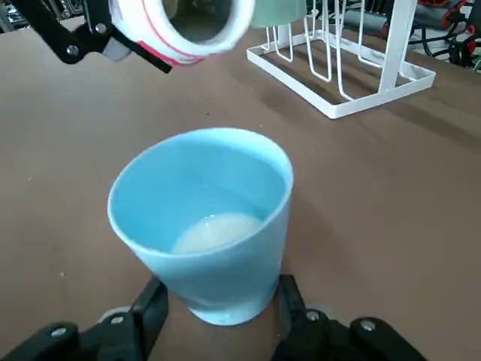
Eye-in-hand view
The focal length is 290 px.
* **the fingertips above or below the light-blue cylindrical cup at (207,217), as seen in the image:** below
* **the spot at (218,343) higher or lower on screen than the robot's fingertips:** lower
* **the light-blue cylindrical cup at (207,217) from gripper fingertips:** 4.2 cm
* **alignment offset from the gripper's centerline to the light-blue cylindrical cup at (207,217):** left: 1.3 cm, then up: 3.0 cm
